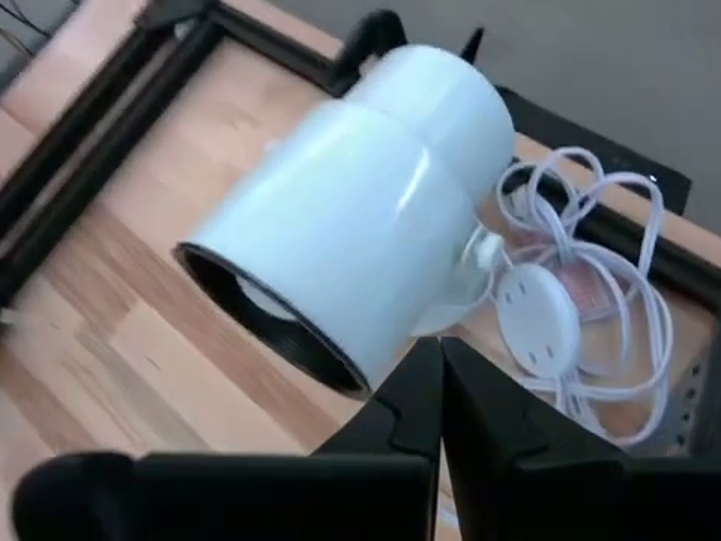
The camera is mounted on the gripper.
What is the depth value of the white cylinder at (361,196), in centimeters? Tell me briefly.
Relative to the camera, the white cylinder at (361,196) sits at a depth of 19.4 centimetres.

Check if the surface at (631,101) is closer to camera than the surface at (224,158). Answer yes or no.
no

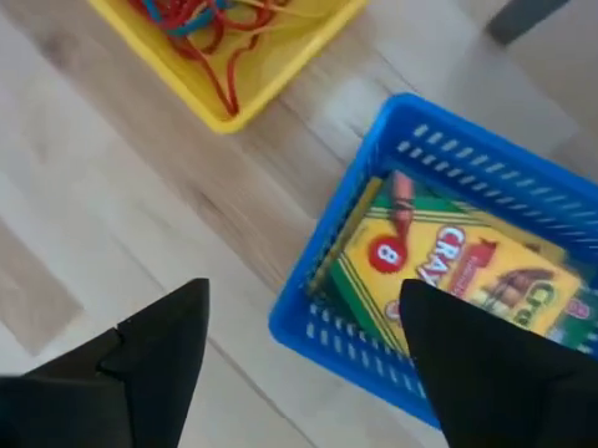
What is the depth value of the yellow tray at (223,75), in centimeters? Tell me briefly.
Relative to the camera, the yellow tray at (223,75) sits at a depth of 21.7 centimetres.

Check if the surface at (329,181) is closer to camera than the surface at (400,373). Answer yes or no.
no

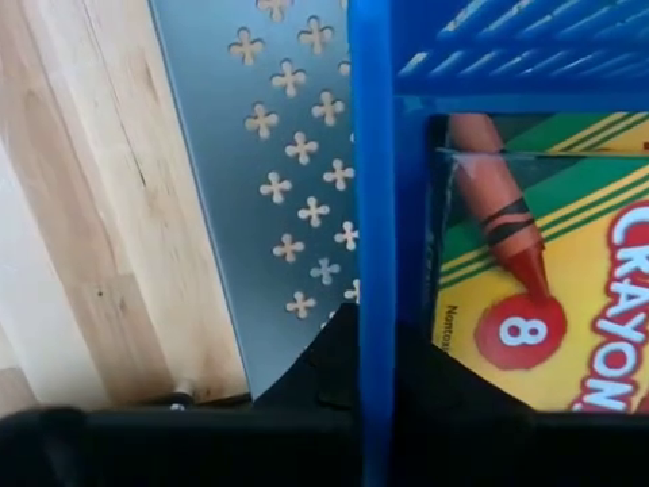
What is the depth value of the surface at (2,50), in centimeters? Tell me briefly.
Relative to the camera, the surface at (2,50) sits at a depth of 22.4 centimetres.

